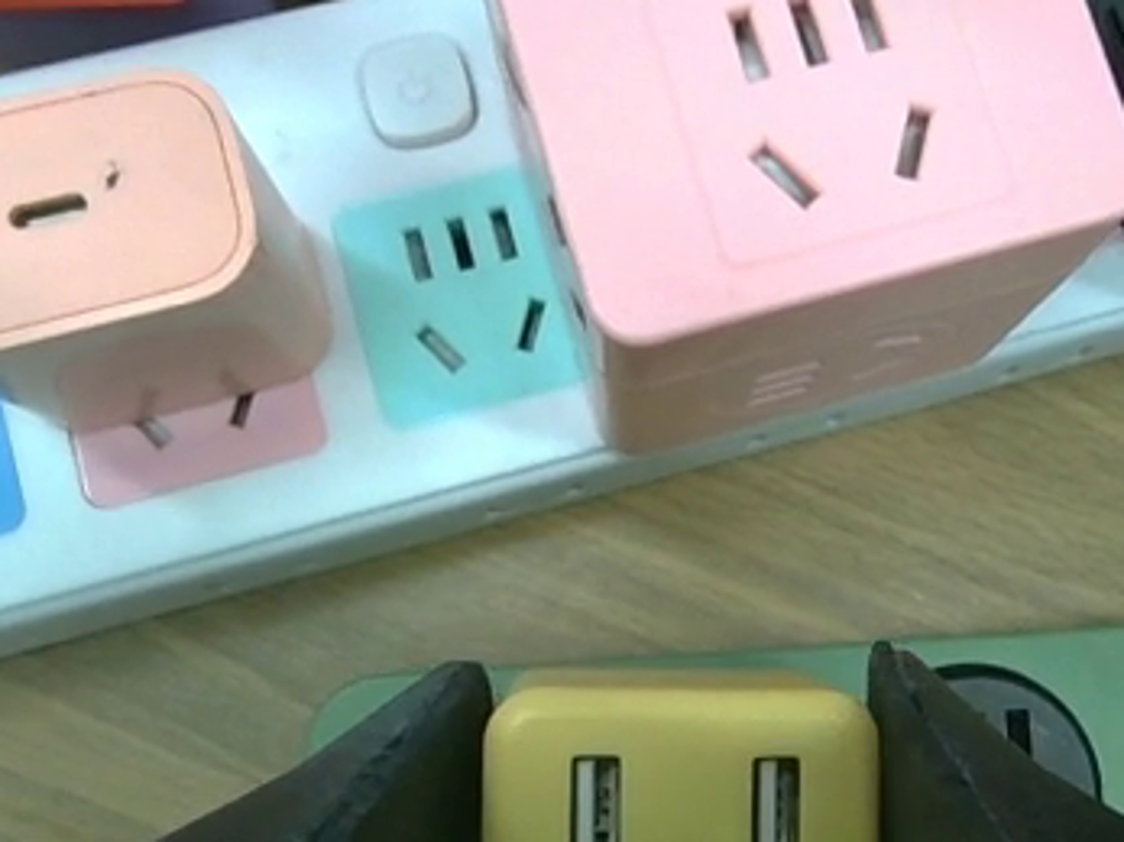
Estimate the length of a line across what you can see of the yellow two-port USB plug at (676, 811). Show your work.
Real size ≈ 3.9 cm
Edges: (484, 811), (879, 811)
Apparent size = 879 - 484 = 395 px
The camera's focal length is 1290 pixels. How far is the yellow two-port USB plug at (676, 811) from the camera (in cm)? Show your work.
Distance = focal length * real size / apparent size = 1290 * 3.9 / 395 = 12.7 cm
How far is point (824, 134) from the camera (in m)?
0.13
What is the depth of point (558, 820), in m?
0.12
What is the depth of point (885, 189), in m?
0.13
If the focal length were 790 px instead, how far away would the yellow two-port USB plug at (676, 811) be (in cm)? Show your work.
Distance = focal length * real size / apparent size = 790 * 3.9 / 395 = 7.8 cm
